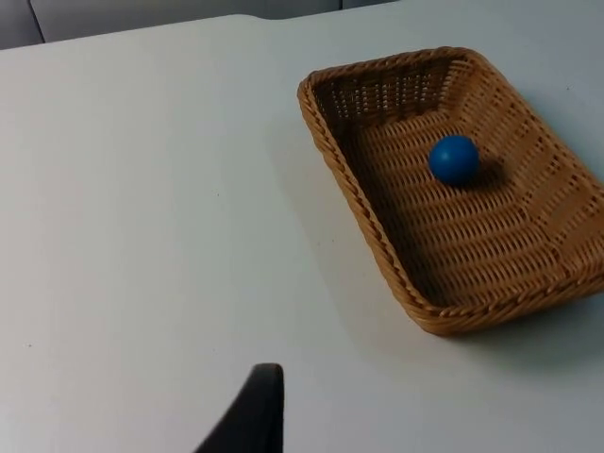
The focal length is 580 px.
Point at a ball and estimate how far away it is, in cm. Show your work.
Position in the image: (453, 159)
Endpoints: (427, 161), (478, 161)
Apparent size = 478 - 427 = 51 px
Real size ≈ 4.4 cm
Distance from the camera = focal length × real size / apparent size = 580 × 4.4 / 51 = 50.0 cm
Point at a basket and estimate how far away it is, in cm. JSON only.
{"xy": [362, 196], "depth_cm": 45.6}
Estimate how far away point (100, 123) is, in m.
0.61
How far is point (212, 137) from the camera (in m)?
0.60
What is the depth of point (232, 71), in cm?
67.5
